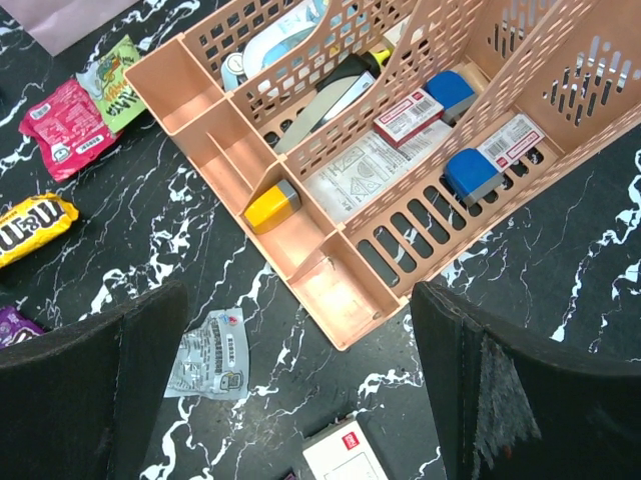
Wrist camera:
**Question:** Depth of the yellow packet at pixel 36,220 from the viewer?
**Answer:** Approximately 40.3 centimeters.

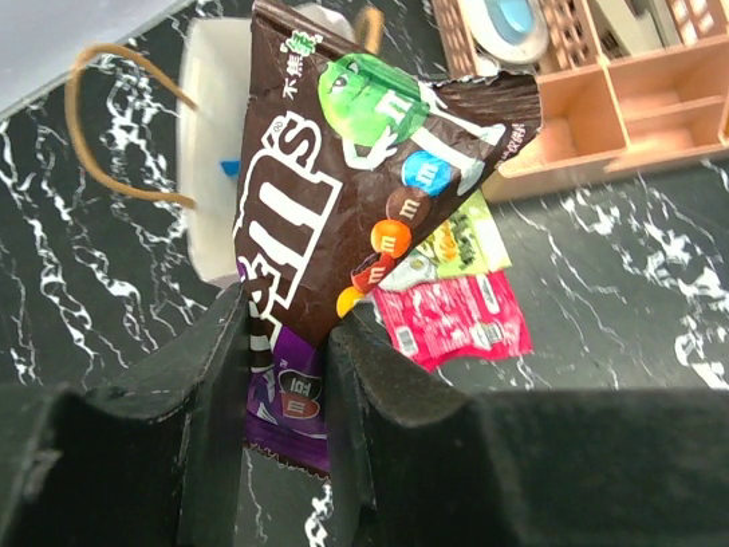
**Question:** Depth of the pink packet at pixel 444,319 from the viewer?
**Answer:** Approximately 42.0 centimeters.

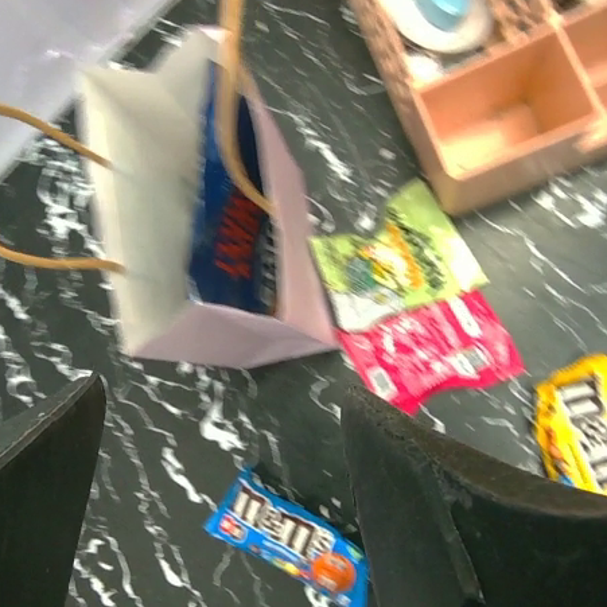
**Question:** Depth of the pink packet at pixel 452,342 from the viewer?
**Answer:** Approximately 37.5 centimeters.

